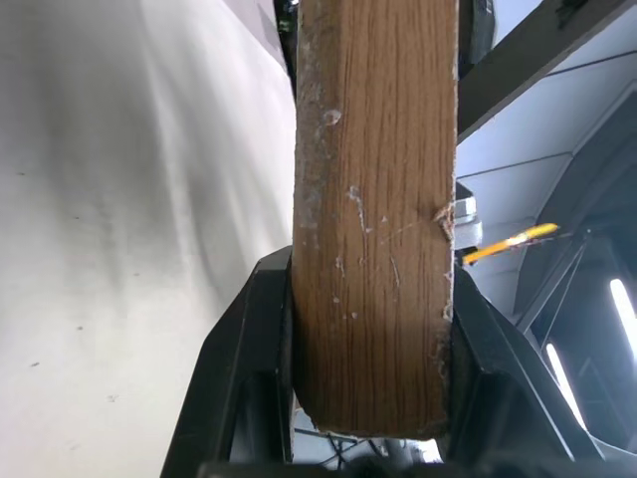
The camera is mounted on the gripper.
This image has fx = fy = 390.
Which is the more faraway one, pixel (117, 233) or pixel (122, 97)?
Pixel (122, 97) is deeper.
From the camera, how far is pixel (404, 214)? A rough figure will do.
About 6 cm from the camera.
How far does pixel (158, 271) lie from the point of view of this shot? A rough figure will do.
Around 19 cm.
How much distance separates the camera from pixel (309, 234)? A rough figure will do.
The camera is 7 cm from pixel (309, 234).
